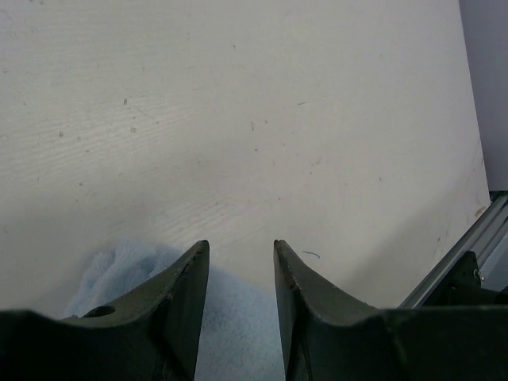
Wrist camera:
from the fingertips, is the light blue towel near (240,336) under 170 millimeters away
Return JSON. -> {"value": true}
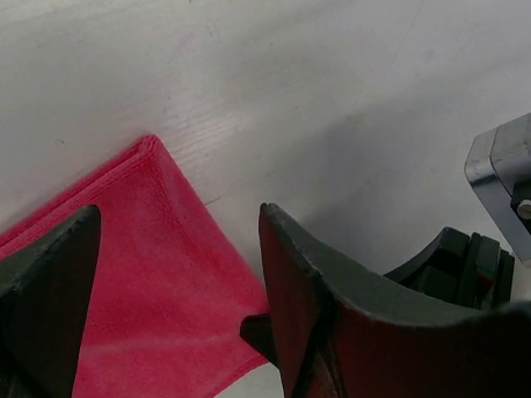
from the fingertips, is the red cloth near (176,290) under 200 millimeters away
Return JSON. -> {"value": true}
